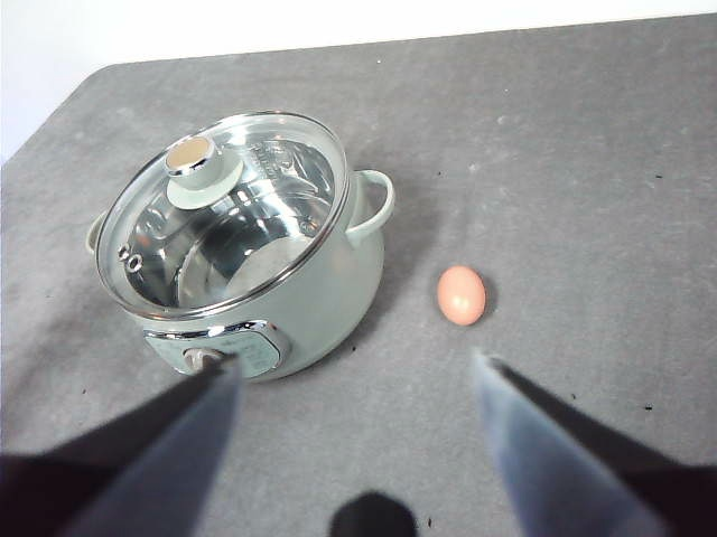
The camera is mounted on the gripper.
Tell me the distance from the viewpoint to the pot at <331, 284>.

Approximately 0.415 meters.

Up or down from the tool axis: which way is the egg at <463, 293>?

Down.

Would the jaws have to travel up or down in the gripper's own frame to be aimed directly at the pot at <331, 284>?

Down.

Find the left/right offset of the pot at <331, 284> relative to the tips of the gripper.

Left: 0.029 meters.

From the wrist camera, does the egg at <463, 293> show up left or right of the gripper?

Right.

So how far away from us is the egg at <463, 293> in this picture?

Approximately 0.443 meters.

